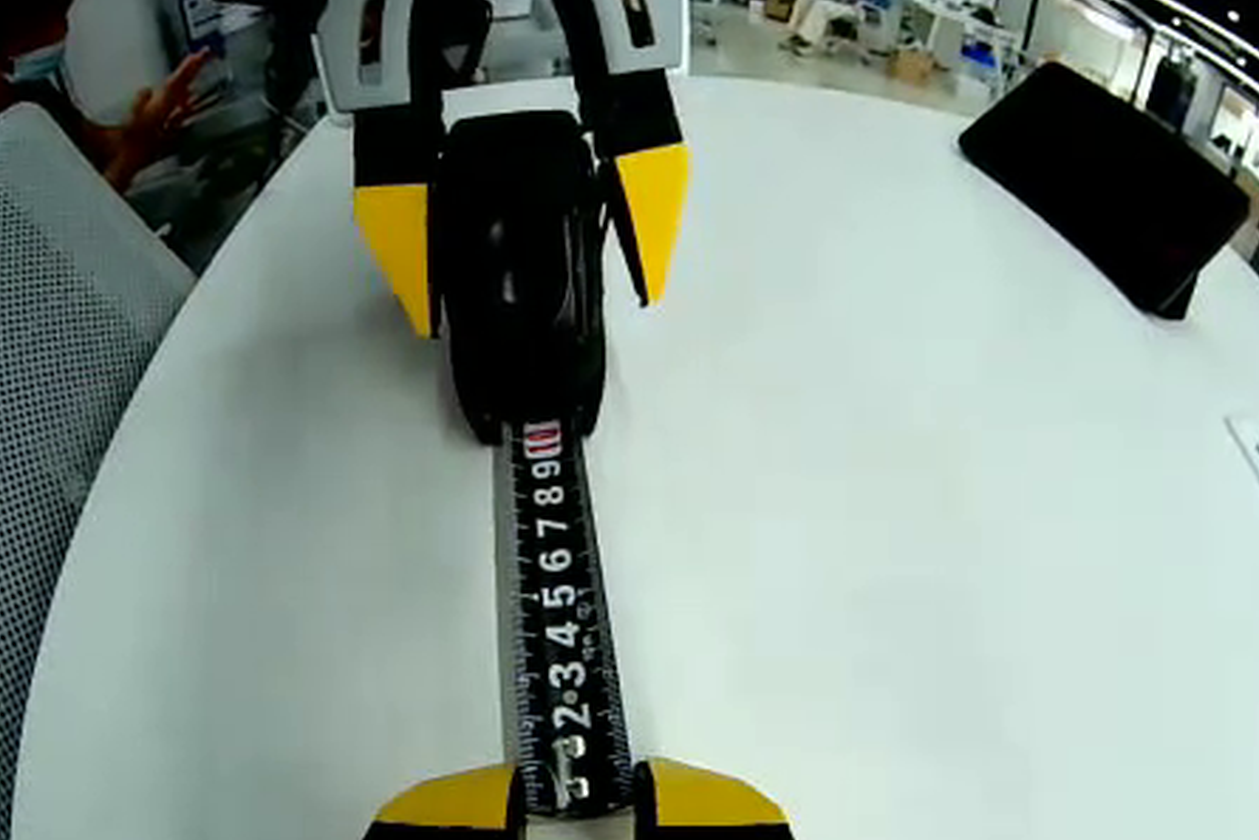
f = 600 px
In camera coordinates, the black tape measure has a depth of 5 in.
